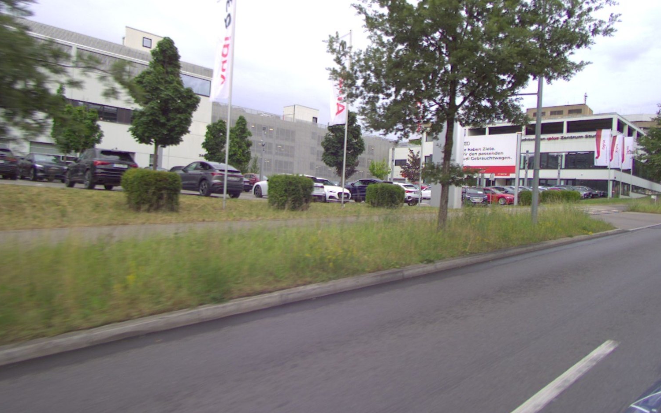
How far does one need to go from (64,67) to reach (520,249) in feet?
34.1

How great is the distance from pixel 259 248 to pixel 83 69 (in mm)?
3799

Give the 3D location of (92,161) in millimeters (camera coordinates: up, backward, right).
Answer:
(1590, -15400, -8770)

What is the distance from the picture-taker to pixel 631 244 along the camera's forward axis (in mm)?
13399

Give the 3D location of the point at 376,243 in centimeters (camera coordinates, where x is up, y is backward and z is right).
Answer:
(-72, -917, 94)

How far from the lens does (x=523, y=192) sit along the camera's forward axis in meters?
35.3

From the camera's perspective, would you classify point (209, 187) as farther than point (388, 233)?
Yes

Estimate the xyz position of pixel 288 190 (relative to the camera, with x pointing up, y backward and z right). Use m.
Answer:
(0.59, -16.78, -1.62)

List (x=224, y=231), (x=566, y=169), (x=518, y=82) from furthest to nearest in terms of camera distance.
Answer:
(x=566, y=169), (x=518, y=82), (x=224, y=231)

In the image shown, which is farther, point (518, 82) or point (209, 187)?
point (209, 187)

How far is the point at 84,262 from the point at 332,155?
22.5 meters

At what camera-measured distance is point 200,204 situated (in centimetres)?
1531

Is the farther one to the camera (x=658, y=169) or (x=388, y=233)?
(x=658, y=169)

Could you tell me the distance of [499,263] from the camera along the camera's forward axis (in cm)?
961

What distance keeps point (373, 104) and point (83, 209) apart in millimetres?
8407

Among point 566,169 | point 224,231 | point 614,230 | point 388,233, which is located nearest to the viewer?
point 224,231

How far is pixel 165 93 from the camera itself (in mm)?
18234

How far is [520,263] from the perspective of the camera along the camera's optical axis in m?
9.56

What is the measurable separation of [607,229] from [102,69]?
17.5m

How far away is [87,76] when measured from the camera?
502 cm

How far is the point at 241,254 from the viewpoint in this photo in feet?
22.0

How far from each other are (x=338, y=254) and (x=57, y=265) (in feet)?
14.0

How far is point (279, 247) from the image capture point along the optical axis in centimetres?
753
